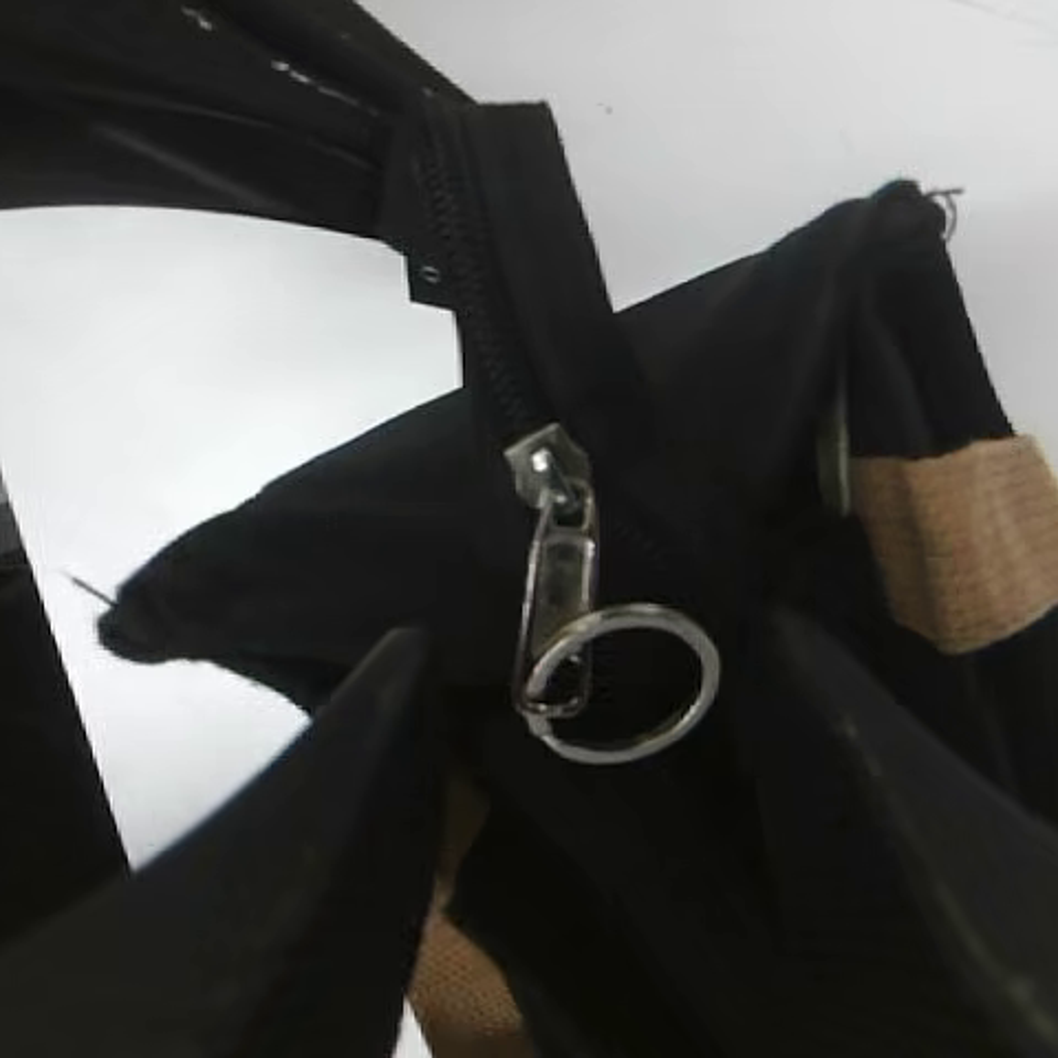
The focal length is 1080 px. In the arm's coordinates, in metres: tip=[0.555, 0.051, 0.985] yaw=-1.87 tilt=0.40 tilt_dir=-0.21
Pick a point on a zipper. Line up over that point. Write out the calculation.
Zipper: pixel (569, 607)
Where the gripper would land: (611, 674)
Gap right in the image ≈ -0.004 m
Gap up in the image ≈ 0.010 m
Image right, in the arm's axes = (cos(yaw), sin(yaw)) = (cos(-1.87), sin(-1.87)) = (-0.295, -0.956)
Image up, in the arm's axes = (-sin(yaw), cos(yaw)) = (0.956, -0.295)
Move = gap right * image right + gap up * image up = -0.004 * (-0.295, -0.956) + 0.010 * (0.956, -0.295) = (0.011, 0.001) m
New position = tip + move = (0.555, 0.051) + (0.011, 0.001) = (0.566, 0.052) m
Length of the move = sqrt(0.011^2 + 0.001^2) = 0.011 m
Lined up before the move (within 0.02 m)? 0.011 < 0.02, so yes
